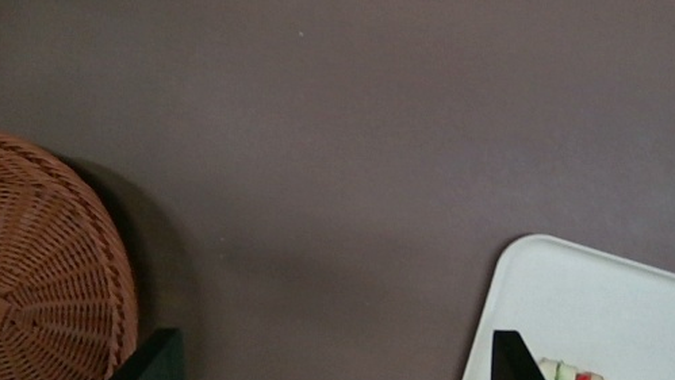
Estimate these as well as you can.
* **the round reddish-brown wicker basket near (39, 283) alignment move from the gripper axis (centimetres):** left: 27 and down: 8
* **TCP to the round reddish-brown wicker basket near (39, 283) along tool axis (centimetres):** 26
